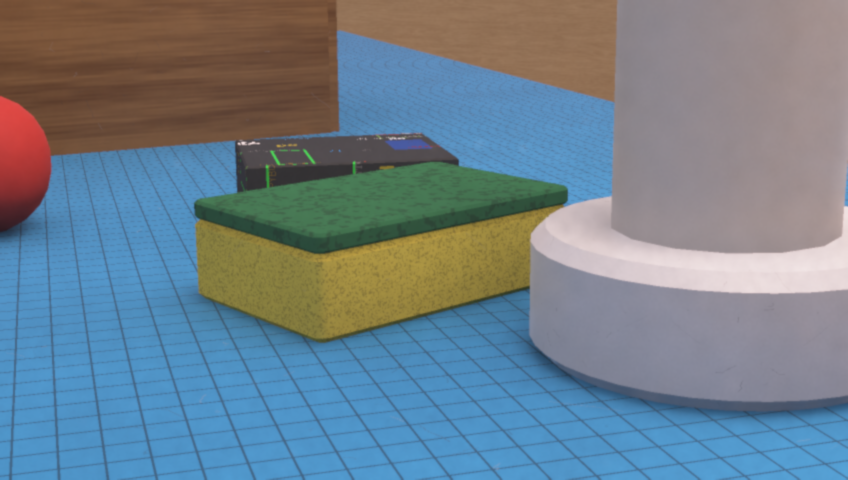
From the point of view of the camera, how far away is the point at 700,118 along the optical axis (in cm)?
30.3

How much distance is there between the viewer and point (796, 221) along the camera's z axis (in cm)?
30.7

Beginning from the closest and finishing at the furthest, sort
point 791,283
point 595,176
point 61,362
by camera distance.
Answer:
point 791,283 < point 61,362 < point 595,176

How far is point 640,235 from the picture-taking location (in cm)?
32.0

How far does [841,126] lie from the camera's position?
31.2 cm

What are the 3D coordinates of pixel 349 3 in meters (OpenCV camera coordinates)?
(-0.264, -0.839, 4.338)

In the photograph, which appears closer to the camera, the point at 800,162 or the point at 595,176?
the point at 800,162

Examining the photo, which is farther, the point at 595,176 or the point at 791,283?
the point at 595,176

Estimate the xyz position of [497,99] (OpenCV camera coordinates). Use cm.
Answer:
(5.5, -10.4, 90.7)

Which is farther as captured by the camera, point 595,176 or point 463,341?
point 595,176

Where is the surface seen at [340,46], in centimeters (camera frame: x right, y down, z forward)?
(-9.6, -22.2, 140.4)

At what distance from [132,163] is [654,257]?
40.7 centimetres

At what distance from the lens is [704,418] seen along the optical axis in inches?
11.55

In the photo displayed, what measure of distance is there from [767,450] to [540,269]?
3.16 inches

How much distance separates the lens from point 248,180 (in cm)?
47.5

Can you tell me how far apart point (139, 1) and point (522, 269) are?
36.8 centimetres

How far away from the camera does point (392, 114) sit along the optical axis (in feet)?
2.723

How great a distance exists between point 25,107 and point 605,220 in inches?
16.52

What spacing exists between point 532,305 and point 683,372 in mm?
56

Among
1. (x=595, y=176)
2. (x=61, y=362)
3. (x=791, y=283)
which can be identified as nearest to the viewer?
(x=791, y=283)

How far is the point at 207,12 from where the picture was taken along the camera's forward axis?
698 mm

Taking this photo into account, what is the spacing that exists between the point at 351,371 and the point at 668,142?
103mm

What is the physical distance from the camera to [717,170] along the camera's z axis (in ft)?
0.997
